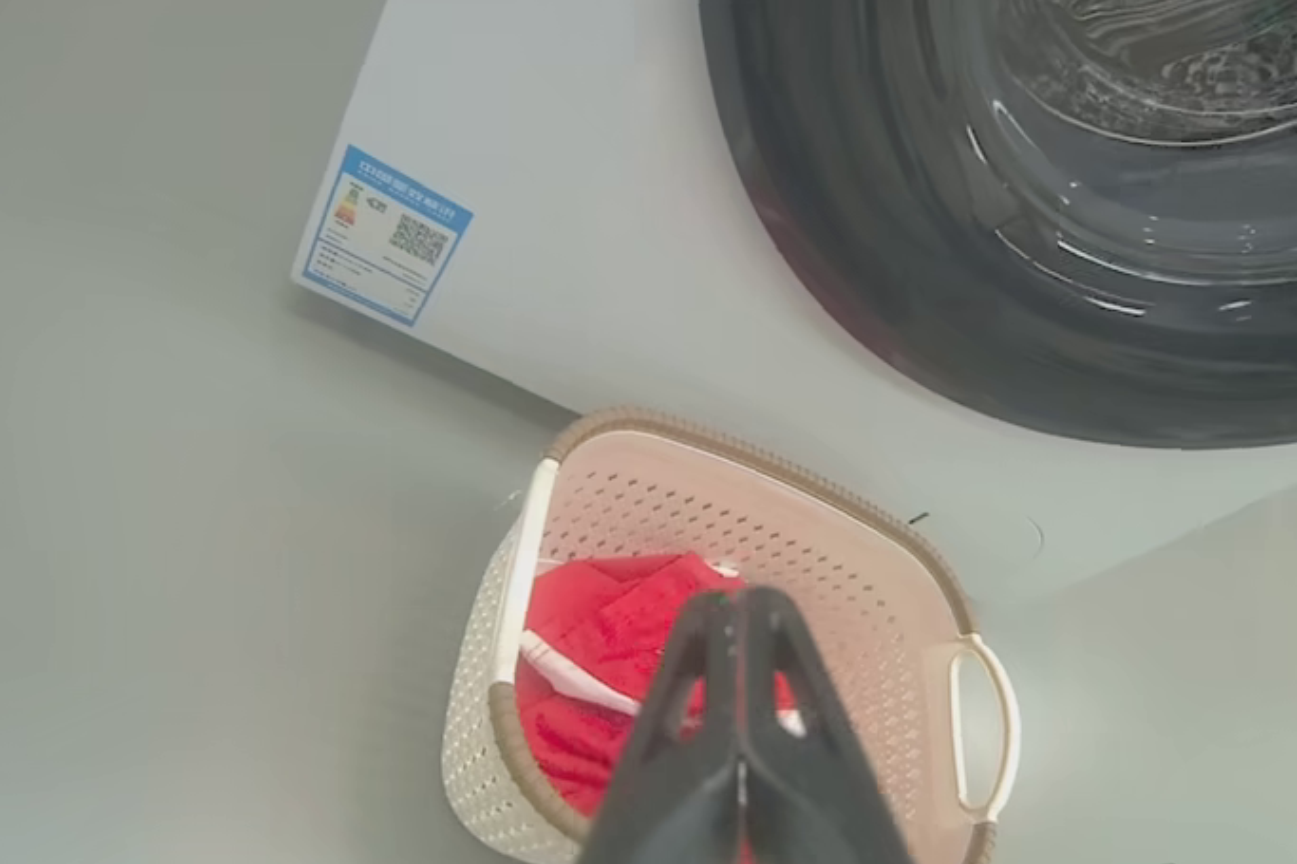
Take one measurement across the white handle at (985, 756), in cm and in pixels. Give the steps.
Real span ~ 10.4 cm
Opposite edges: (985, 642), (985, 823)
Span in the image = 823 - 642 = 181 px
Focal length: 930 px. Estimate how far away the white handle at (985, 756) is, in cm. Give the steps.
Depth = focal length * real span / span in the image = 930 * 10.4 / 181 = 53.4 cm
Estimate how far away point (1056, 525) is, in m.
0.668
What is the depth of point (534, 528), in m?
0.394
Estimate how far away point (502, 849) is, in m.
0.464
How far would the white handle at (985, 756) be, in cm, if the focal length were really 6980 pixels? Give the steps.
Depth = focal length * real span / span in the image = 6980 * 10.4 / 181 = 401.1 cm
